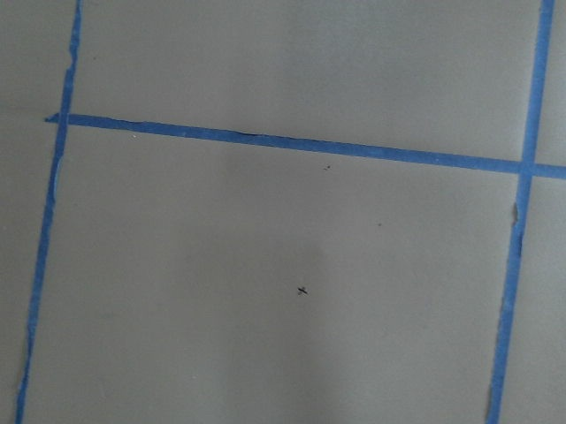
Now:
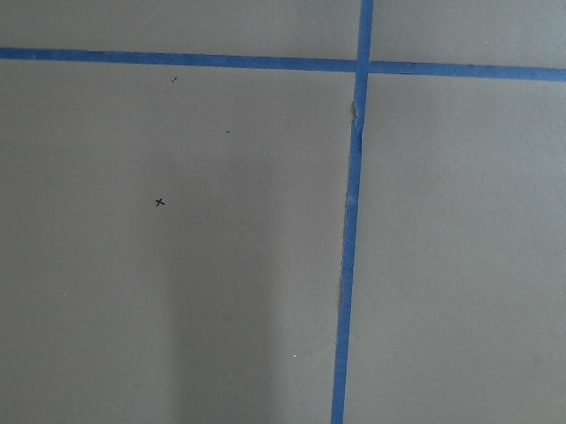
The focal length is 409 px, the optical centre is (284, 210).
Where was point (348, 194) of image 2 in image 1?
[504, 299]
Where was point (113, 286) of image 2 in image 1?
[247, 373]
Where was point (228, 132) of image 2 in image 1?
[380, 224]
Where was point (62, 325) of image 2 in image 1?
[190, 409]
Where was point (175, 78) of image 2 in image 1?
[328, 166]
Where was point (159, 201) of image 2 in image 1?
[302, 290]
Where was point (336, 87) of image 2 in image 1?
[498, 188]
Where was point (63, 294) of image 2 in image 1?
[194, 377]
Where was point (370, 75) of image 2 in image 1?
[534, 178]
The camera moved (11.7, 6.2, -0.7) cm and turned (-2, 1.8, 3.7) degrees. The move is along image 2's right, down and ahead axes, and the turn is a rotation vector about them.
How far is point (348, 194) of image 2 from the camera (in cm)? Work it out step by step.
In image 1: (504, 299)
Lens distortion: small
With the camera's turn undone = (504, 299) rotated by (2, -1.8, -3.7) degrees = (491, 269)
Shift in x = 491 − 348 = 143 px
Pixels from centre = 491 − 284 = 207 px
Depth = (focal length × move right − pixels from centre × move ahead) ÷ shift = (409 × 11.7 − 207 × (-0.7)) ÷ 143 = (4785.3 − (-144.9)) ÷ 143 = 4930.2 ÷ 143 = 34.5 cm
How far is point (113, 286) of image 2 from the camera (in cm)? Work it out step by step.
In image 1: (247, 373)
Lens distortion: small
With the camera's turn undone = (247, 373) rotated by (2, -1.8, -3.7) degrees = (245, 360)
Shift in x = 245 − 113 = 132 px
Pixels from centre = 245 − 284 = -39 px
Depth = (focal length × move right − pixels from centre × move ahead) ÷ shift = (409 × 11.7 − (-39) × (-0.7)) ÷ 132 = (4785.3 − 27.3) ÷ 132 = 4758 ÷ 132 = 36.0 cm
